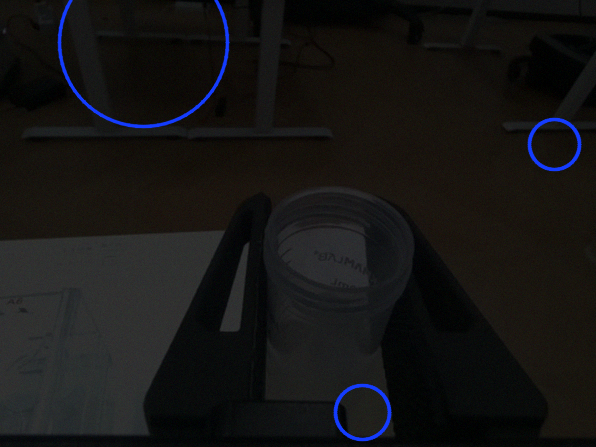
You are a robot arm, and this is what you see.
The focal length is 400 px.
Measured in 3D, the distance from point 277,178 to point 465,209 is 0.70 metres.
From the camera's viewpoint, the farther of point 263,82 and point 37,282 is point 263,82.
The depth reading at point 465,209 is 1.50 metres.
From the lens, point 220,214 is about 1.32 metres away.
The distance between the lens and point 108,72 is 1.89 metres.
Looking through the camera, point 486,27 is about 3.02 metres away.
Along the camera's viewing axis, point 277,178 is 1.49 metres out.
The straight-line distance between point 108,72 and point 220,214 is 1.10 metres.
